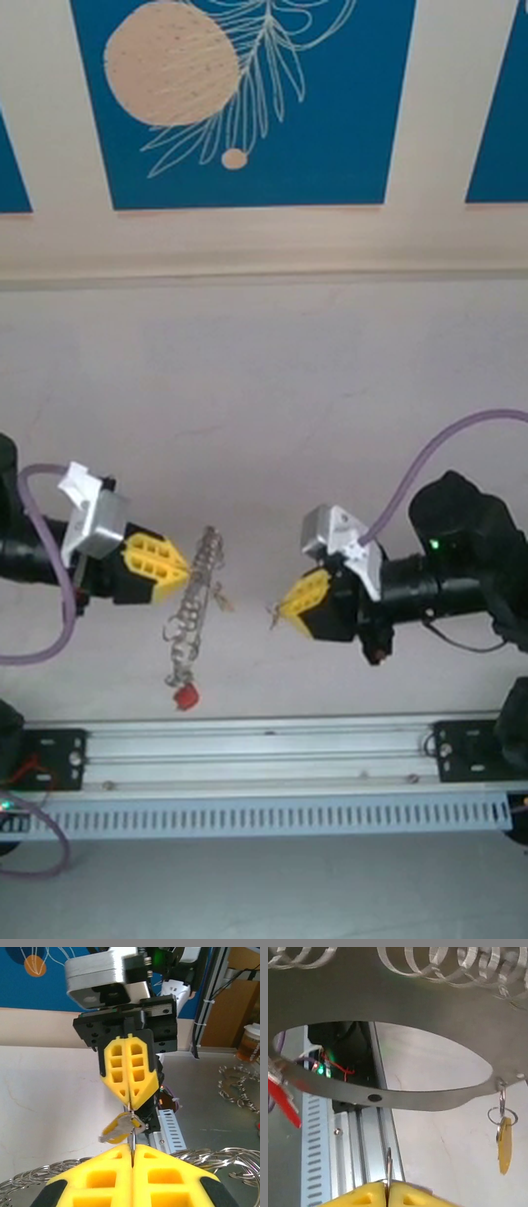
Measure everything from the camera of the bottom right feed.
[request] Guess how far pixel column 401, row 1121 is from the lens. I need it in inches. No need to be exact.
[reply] About 16 in
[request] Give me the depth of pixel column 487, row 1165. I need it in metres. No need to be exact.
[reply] About 0.36 m
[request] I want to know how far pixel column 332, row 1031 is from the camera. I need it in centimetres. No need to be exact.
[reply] About 40 cm
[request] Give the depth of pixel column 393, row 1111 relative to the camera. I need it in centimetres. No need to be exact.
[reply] About 43 cm
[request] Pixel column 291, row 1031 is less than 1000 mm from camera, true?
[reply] Yes
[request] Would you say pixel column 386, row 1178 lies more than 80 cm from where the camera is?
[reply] No
